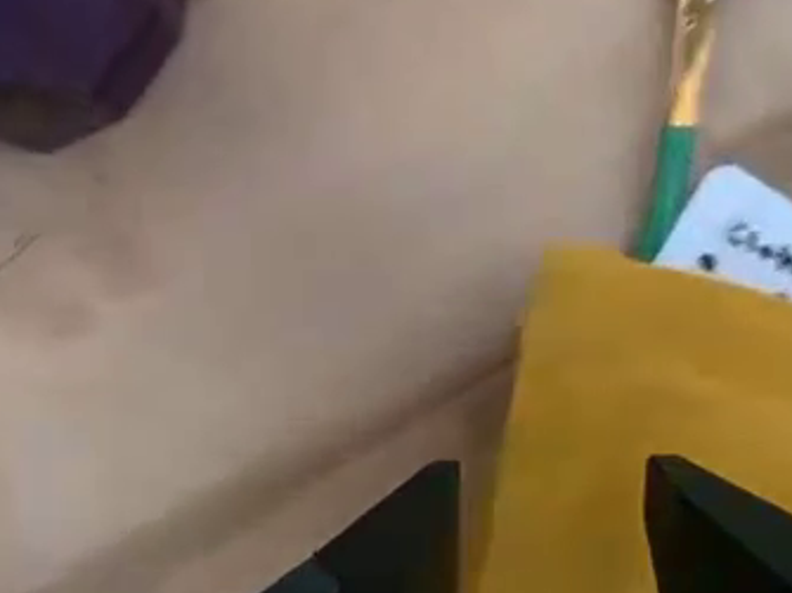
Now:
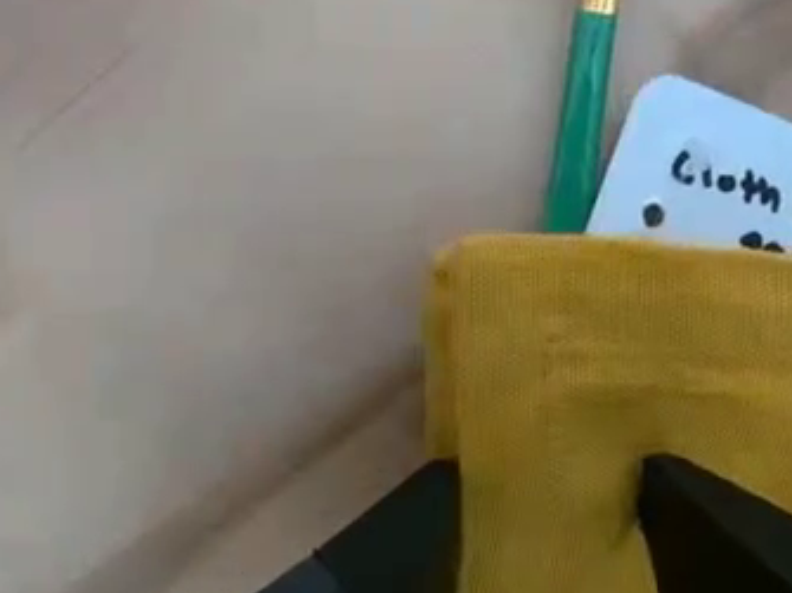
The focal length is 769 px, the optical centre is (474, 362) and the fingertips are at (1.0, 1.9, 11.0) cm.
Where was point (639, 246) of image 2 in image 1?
[695, 279]
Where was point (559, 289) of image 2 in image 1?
[624, 302]
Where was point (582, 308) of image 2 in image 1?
[641, 321]
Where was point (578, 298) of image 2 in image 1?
[638, 313]
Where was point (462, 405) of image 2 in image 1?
[528, 387]
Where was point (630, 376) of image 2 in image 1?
[670, 384]
